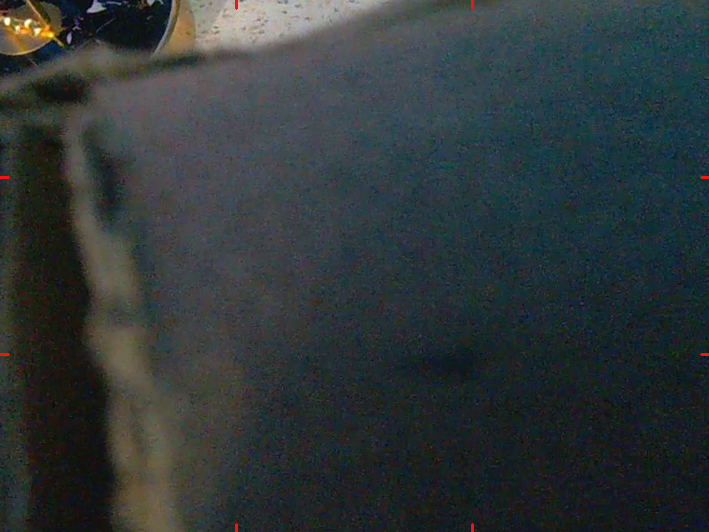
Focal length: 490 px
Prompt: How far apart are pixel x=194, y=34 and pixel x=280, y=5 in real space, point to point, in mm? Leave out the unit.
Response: 47

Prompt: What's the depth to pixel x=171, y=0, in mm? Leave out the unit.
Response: 226

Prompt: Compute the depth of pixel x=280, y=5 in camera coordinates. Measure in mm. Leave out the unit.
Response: 246

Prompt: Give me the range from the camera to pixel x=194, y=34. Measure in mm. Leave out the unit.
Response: 242

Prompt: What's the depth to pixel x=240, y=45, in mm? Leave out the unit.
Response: 237

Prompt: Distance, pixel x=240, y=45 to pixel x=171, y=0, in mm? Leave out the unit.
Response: 37

